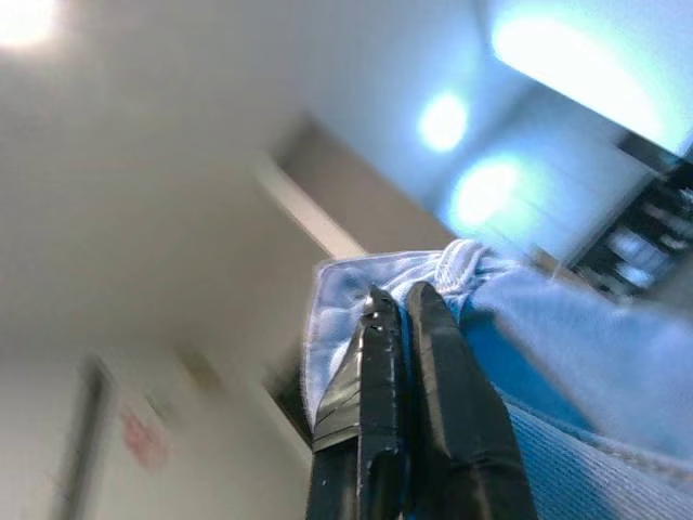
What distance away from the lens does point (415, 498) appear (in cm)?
6.6

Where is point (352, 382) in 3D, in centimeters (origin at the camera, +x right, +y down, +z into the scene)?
(0.0, 2.0, 7.2)

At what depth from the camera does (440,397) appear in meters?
0.066

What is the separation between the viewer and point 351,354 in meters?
0.079

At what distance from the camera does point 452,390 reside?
6.6 cm

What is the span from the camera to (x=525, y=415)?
8.7cm

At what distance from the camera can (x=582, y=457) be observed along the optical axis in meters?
0.080

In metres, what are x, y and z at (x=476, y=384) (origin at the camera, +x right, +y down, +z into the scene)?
(0.020, 0.020, 0.069)

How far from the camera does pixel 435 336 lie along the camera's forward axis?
0.078 m

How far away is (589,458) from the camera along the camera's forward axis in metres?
0.079

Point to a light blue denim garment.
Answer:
[564,358]
